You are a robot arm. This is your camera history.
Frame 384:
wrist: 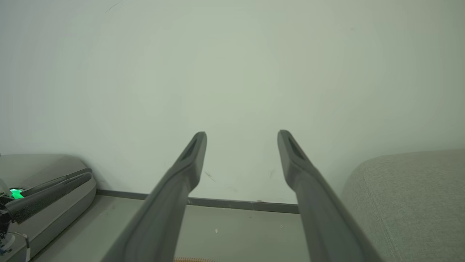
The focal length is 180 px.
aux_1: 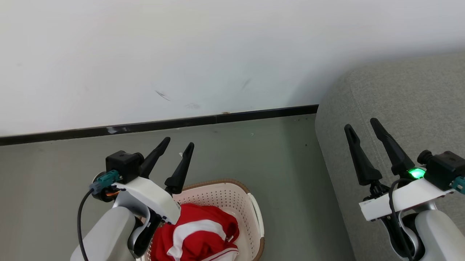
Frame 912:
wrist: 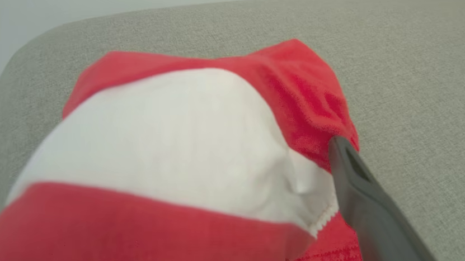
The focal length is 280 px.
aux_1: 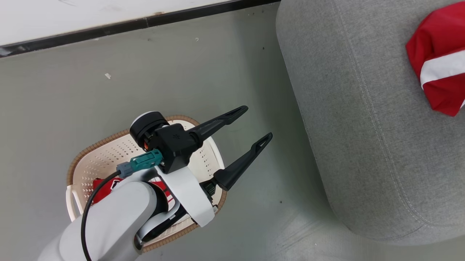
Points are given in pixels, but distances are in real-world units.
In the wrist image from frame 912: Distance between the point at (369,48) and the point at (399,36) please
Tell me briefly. About 0.046 metres apart.
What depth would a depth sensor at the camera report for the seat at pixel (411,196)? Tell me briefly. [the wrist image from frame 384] Maybe 0.266 metres.
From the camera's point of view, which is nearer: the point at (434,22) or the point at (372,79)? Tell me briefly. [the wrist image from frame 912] Closer: the point at (372,79)
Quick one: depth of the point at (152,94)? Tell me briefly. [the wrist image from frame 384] Around 0.639 metres.
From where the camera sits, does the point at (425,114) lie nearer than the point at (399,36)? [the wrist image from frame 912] Yes
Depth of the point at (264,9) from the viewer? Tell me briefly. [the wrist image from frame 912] Approximately 0.298 metres.
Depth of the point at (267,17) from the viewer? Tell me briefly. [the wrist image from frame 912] The point at (267,17) sits about 0.290 metres away.
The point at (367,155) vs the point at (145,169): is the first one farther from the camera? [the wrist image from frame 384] No
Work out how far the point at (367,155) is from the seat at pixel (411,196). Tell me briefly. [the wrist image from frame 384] approx 0.255 metres
